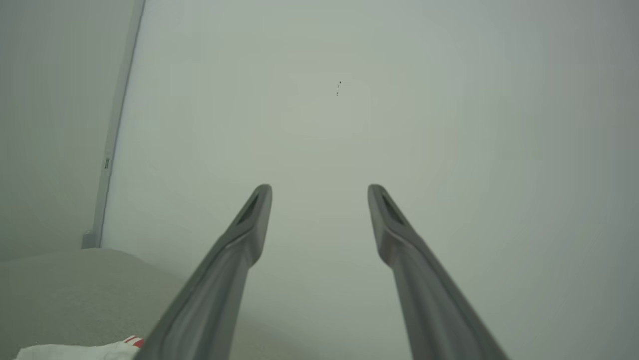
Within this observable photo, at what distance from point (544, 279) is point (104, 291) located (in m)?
0.791

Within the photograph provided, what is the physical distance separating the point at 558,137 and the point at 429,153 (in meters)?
0.213

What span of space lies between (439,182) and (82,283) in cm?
71.1

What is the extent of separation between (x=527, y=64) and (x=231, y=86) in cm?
67.7

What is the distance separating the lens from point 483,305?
1.440 ft

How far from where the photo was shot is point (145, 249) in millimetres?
802

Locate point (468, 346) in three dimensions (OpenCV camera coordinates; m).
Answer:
(0.032, 0.036, 0.050)

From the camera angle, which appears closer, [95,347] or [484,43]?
[95,347]

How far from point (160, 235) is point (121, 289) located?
0.350 m

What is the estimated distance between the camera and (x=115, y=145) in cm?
88.6

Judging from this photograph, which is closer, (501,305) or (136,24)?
(501,305)

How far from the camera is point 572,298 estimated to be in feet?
1.271

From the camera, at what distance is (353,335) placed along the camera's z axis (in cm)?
52.8

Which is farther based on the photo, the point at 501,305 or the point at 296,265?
the point at 296,265

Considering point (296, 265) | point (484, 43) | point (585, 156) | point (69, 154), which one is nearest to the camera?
point (585, 156)

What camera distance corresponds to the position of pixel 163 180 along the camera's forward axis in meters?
0.775

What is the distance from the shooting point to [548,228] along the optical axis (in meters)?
0.407

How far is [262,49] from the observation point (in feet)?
2.122

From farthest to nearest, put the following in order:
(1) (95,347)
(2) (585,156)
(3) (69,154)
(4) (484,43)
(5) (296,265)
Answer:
(3) (69,154)
(5) (296,265)
(4) (484,43)
(2) (585,156)
(1) (95,347)

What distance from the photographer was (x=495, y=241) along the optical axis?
437mm

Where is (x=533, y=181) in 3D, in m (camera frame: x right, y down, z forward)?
(0.385, 0.007, 0.418)

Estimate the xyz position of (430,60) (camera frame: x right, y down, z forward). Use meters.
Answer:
(0.232, -0.240, 0.491)

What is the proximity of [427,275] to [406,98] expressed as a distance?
0.505m
